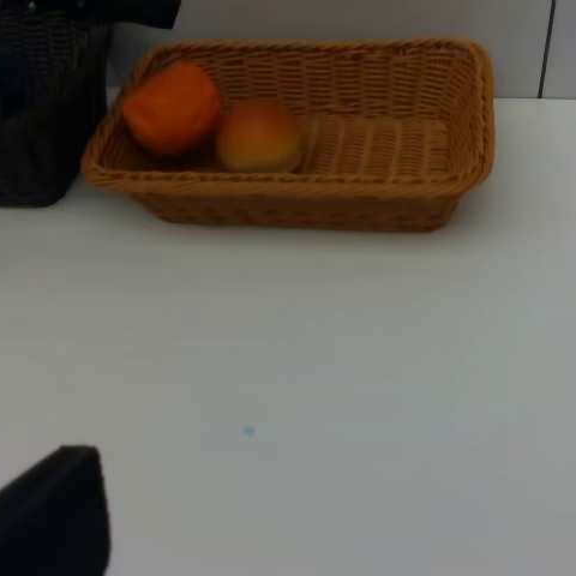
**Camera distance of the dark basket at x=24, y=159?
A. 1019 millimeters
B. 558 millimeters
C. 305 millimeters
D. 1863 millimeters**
B

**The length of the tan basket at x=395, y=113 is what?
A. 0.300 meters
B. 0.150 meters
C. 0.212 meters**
A

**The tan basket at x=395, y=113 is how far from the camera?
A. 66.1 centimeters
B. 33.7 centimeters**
A

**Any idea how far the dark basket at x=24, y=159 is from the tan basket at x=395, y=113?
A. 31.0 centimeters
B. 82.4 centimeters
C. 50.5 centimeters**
A

